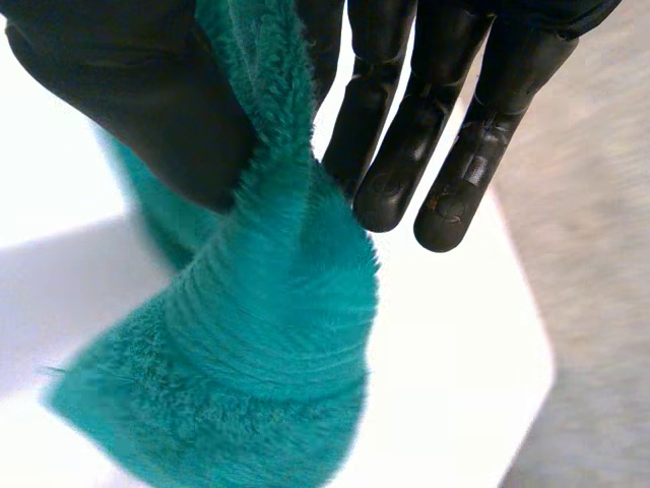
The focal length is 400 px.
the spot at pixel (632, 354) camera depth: 619 millimeters
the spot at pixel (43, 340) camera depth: 216 millimeters
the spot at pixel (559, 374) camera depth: 704 millimeters
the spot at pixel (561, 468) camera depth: 747 millimeters
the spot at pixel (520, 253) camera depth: 695 millimeters
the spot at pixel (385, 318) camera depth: 414 millimeters
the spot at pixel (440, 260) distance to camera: 517 millimeters
